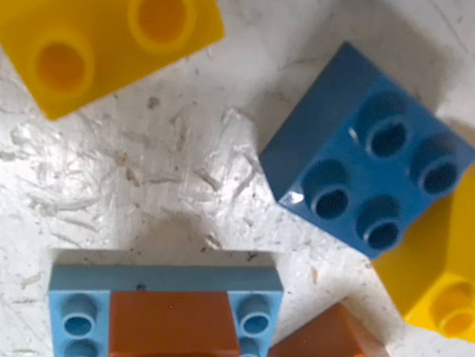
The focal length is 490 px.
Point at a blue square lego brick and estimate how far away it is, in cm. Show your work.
Location: (360, 160)
Endpoints: (295, 107), (421, 213)
Apparent span = √((421 − 295)² + (213 − 107)²) = 165 px
Actual span ≈ 3.6 cm
Depth = focal length × actual span ÷ apparent span = 490 × 3.6 ÷ 165 = 10.7 cm
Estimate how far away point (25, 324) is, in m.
0.143
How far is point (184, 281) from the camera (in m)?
0.131
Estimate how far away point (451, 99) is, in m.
0.115
